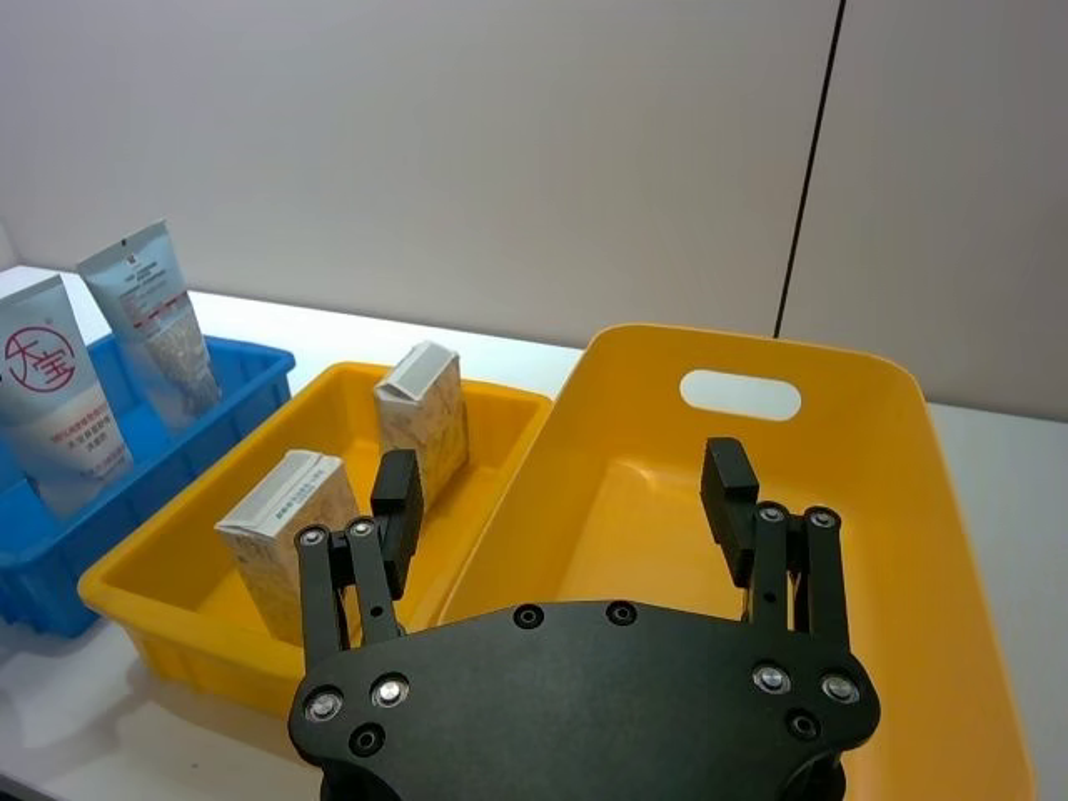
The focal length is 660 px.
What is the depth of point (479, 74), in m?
0.566
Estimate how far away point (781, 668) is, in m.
0.110
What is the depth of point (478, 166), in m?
0.613
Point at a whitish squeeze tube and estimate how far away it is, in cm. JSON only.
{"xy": [159, 316], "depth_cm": 45.6}
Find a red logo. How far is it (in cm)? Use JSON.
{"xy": [40, 359], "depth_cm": 36.9}
